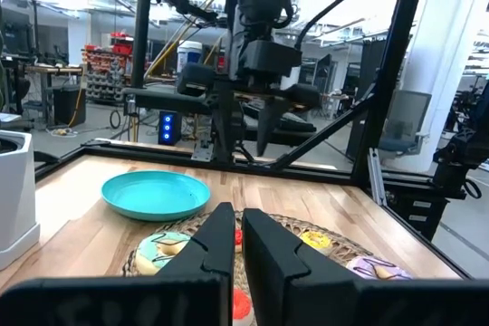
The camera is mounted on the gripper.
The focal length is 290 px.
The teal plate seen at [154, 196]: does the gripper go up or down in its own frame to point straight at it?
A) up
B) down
B
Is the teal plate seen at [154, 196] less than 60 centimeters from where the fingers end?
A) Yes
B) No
A
